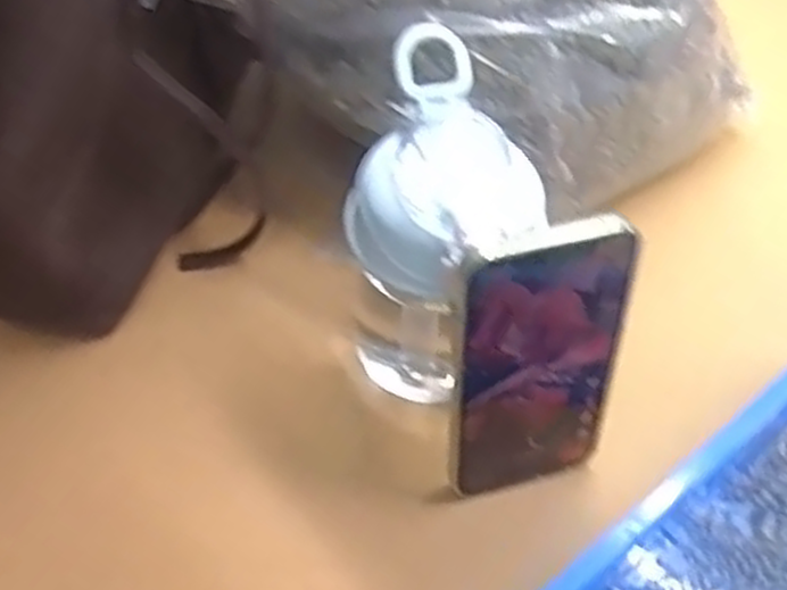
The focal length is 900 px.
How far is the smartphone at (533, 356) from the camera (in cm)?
37.6
